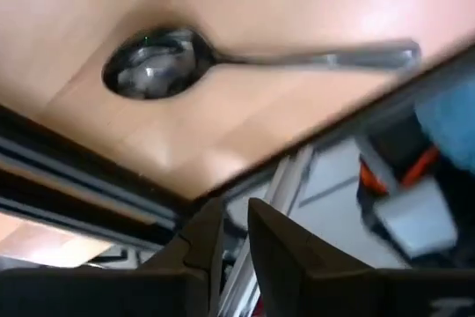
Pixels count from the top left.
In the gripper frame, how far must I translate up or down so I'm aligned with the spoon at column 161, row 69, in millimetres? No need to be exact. 49 mm up
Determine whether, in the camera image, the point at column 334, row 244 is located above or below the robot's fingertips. below
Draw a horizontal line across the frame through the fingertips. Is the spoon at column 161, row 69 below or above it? above
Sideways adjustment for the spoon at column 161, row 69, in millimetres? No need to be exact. 34 mm left
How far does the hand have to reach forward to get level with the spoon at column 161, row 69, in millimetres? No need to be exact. 73 mm
